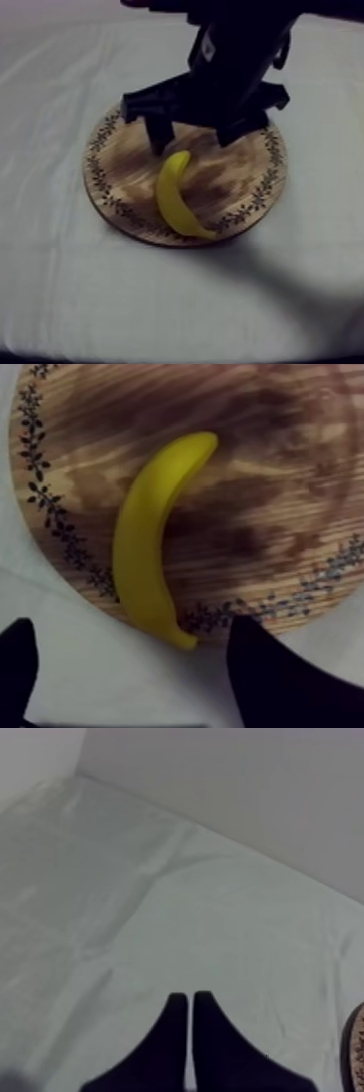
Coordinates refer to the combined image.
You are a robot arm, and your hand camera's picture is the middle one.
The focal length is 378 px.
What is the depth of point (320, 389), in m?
0.231
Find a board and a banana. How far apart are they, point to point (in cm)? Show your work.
Board: at (296, 491), depth ≈ 24.7 cm
Banana: at (150, 538), depth ≈ 23.9 cm
Difference in the image plane ≈ 10.8 cm
Depth difference = 24.7 - 23.9 = 0.8 cm
Distance = √(difference in the image plane² + depth difference²) = √(10.8² + 0.8²) = 10.8 cm
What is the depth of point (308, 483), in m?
0.245
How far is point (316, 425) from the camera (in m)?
0.237
